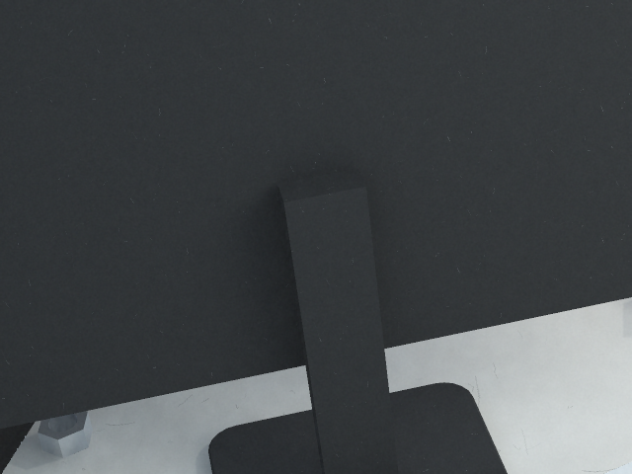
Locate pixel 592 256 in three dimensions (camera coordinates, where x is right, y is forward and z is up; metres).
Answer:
(0.200, 1.019, -0.014)

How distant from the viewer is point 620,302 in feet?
4.090

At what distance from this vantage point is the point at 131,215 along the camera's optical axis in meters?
0.931

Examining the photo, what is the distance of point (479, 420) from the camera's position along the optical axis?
3.685 feet

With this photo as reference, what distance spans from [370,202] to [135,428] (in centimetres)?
34.3

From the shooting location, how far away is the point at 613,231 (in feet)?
3.316

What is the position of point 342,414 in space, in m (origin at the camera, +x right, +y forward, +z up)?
(0.019, 1.019, -0.128)

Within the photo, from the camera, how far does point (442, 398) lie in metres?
1.151

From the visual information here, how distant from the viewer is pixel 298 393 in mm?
1193

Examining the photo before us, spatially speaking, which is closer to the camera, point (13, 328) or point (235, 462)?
point (13, 328)

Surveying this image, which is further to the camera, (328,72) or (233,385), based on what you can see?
(233,385)

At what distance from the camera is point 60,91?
87.5cm

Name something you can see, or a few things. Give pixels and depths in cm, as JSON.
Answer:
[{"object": "nut", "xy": [65, 434], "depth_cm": 115.2}]

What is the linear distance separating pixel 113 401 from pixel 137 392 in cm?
1.9

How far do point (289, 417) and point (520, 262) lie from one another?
25.6cm

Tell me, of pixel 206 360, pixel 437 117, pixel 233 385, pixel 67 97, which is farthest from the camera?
pixel 233 385

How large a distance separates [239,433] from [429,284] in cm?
23.5

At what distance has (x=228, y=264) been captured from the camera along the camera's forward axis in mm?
965
